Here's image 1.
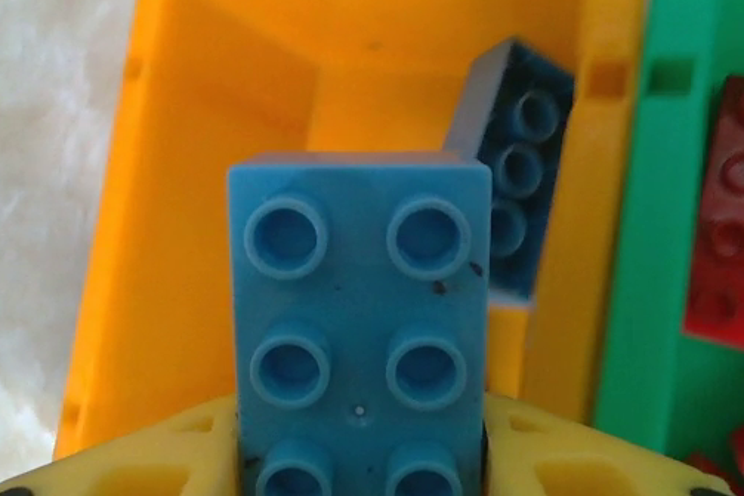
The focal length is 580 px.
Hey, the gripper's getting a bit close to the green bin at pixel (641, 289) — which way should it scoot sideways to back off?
left
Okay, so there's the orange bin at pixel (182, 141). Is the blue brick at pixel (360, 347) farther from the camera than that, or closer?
closer
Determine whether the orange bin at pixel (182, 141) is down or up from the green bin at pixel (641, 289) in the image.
up
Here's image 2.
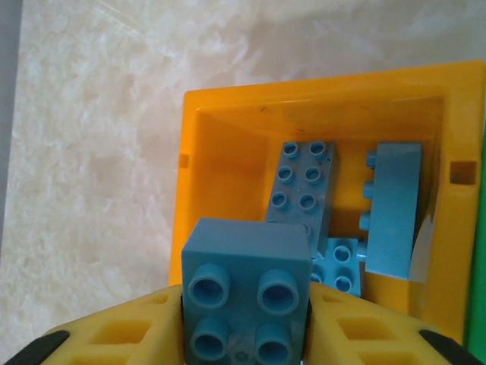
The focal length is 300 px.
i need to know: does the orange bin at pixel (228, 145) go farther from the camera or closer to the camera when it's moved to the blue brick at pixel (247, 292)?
closer
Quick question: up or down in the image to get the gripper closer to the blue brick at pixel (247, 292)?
up
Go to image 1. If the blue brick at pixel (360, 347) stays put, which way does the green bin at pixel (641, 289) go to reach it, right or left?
left
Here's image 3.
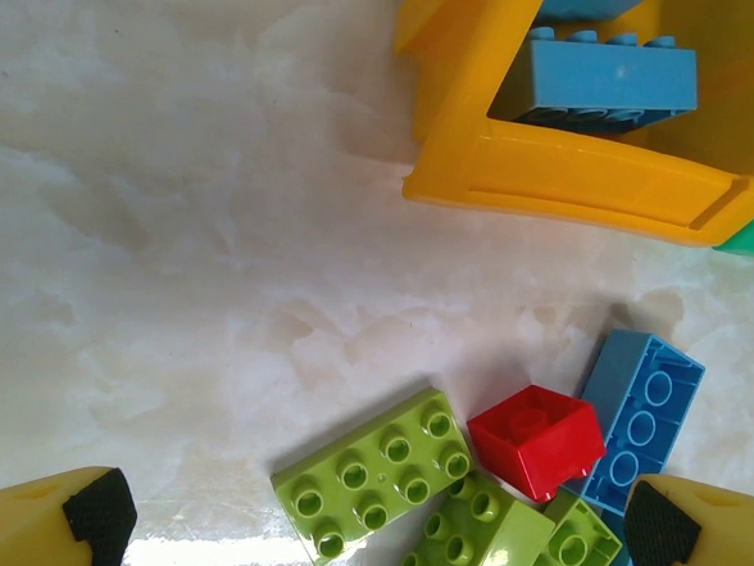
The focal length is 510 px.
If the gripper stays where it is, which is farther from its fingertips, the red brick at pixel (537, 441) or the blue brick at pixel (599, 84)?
the blue brick
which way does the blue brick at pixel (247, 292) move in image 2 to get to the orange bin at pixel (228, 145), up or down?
up
